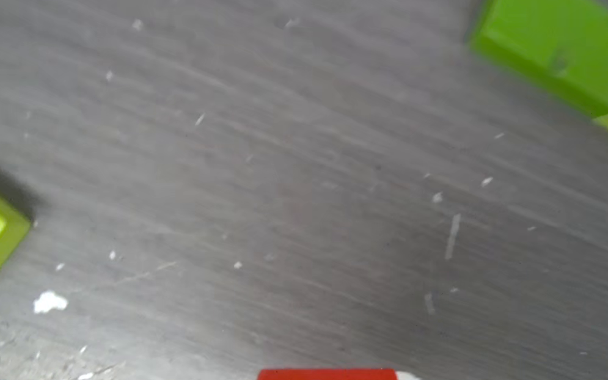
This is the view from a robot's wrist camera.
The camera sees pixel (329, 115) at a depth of 16 cm.
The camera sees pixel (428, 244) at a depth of 15 cm.
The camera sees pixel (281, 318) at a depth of 15 cm.
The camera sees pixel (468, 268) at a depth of 15 cm.
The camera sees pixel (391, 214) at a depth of 15 cm.
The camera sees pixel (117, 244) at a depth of 15 cm.
